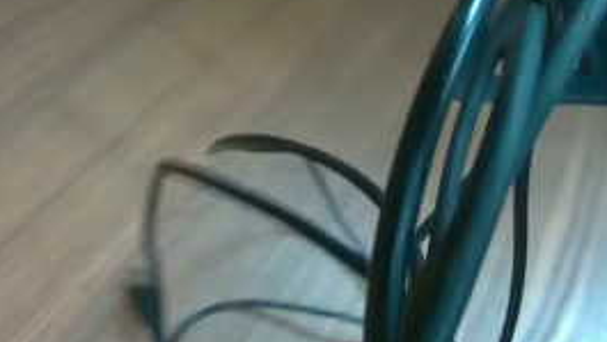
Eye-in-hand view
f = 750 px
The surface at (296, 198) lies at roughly 19.2 inches from the camera.
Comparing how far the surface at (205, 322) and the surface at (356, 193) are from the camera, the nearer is the surface at (205, 322).
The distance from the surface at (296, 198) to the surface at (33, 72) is 7.2 inches.
